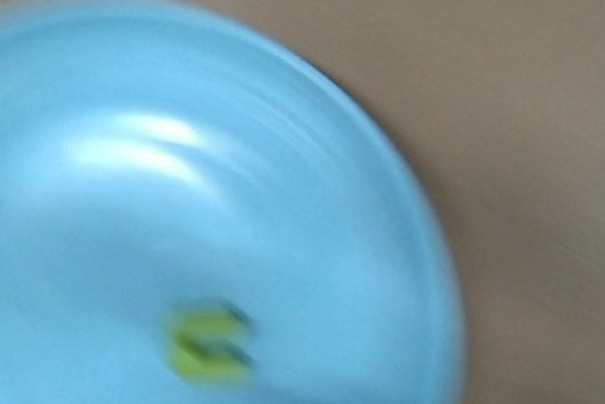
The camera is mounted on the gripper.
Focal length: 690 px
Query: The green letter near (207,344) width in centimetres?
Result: 2.4
